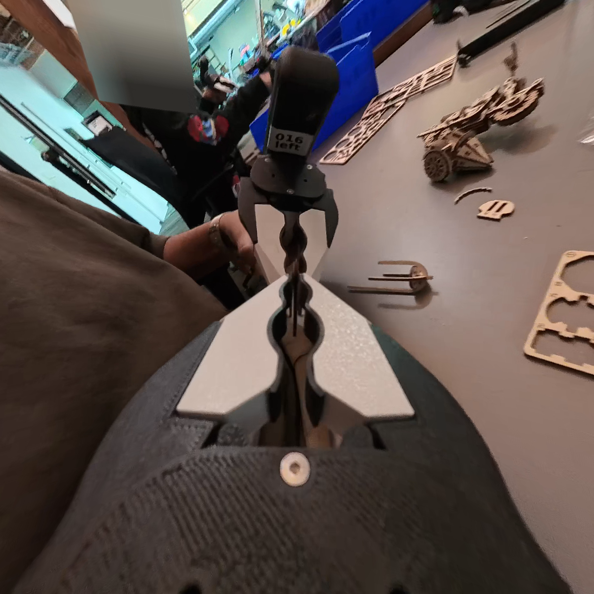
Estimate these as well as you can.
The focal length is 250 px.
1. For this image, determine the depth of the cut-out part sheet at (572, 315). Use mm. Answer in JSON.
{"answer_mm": 164}
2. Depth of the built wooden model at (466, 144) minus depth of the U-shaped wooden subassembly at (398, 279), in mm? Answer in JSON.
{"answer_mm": 36}
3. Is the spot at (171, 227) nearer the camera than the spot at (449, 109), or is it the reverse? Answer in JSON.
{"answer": "spot at (449, 109)"}
